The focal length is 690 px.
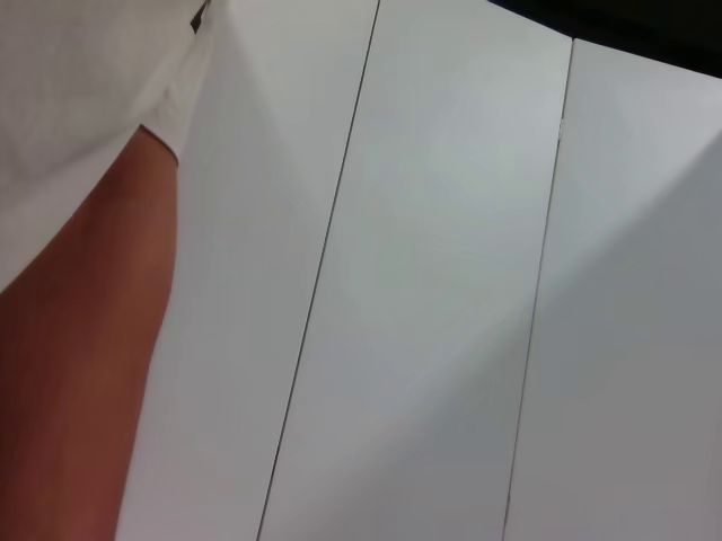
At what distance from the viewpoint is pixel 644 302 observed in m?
1.167

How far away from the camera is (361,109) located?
110.2 cm

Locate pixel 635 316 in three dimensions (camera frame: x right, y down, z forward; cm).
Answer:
(47.2, 7.0, 115.6)

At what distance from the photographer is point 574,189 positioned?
46.81 inches

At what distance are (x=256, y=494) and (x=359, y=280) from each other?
1.108ft

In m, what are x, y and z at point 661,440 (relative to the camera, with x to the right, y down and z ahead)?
(0.489, 0.264, 1.100)

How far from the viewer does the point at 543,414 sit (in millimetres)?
1083

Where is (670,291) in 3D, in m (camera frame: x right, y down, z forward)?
(0.541, 0.029, 1.182)

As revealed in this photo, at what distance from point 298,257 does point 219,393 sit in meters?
0.227

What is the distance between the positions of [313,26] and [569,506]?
85.1 centimetres

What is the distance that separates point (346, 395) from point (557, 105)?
0.642 meters

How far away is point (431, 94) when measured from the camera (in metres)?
1.149

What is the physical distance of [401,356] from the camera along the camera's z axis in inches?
40.87

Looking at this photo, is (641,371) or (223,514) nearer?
(223,514)

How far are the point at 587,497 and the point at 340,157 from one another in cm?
64.7

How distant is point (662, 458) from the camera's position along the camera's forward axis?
109.0 cm

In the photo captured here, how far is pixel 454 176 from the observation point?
1.127 metres

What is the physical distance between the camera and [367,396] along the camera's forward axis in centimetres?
100.8

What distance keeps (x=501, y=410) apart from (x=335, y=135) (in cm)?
50.1

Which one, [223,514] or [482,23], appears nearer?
[223,514]
